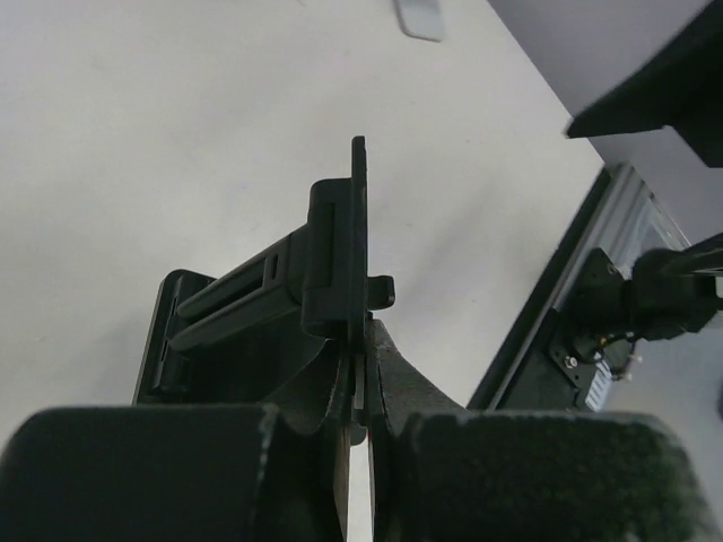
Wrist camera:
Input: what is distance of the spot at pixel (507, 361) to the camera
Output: It's about 19.4 inches away.
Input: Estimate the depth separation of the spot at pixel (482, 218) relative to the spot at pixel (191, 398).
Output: I'd say 12.7 inches.
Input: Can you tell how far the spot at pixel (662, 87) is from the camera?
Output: Close to 9.3 inches.
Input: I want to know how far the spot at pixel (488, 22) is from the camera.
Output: It's roughly 24.3 inches from the lens.
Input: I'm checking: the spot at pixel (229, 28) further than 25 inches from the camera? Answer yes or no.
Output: No
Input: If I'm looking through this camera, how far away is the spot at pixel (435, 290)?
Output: Approximately 18.2 inches.
